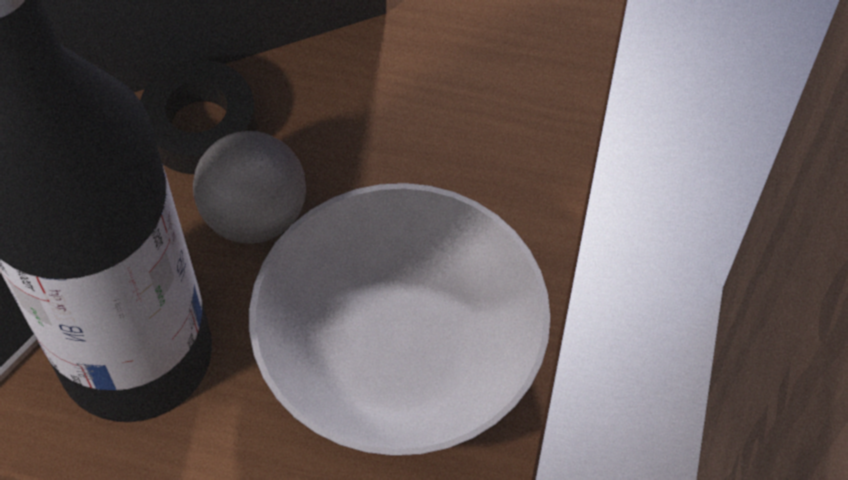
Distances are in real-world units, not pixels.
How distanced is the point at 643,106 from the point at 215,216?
3.521 feet

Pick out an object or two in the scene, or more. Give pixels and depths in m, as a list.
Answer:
- ball (249,187): 0.706 m

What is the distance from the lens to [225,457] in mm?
696

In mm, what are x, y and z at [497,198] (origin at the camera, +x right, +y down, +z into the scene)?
(38, -21, 764)

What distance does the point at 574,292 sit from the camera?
5.255 feet

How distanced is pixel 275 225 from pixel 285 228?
0.034 feet

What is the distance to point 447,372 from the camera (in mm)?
713

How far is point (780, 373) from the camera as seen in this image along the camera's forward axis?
3.587 ft

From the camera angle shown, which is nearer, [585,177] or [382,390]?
[382,390]

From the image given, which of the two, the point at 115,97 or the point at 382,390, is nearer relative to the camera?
the point at 115,97

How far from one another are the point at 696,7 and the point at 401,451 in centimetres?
122.8

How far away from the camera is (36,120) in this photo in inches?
20.12

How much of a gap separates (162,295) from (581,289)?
1022 mm

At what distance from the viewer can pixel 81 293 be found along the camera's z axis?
1.915 ft

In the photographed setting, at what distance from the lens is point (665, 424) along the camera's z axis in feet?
5.018

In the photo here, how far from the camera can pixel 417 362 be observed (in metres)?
0.715

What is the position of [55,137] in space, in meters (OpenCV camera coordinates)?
(-0.129, -0.036, 0.518)

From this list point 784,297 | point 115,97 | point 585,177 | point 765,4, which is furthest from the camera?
point 765,4
